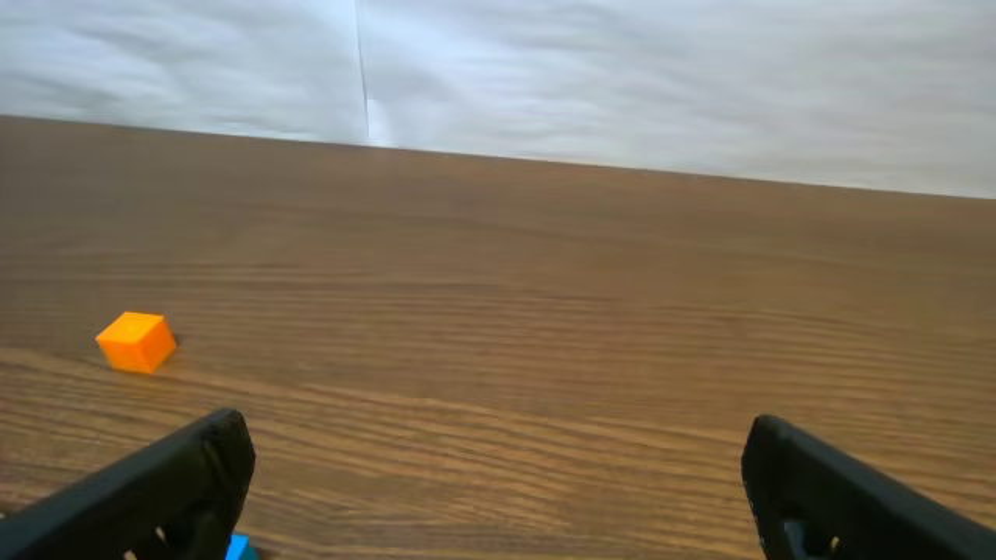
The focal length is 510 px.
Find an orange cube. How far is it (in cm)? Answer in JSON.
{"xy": [136, 341], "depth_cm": 30.6}
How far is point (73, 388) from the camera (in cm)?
30.5
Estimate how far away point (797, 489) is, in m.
0.081
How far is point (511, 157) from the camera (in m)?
0.617
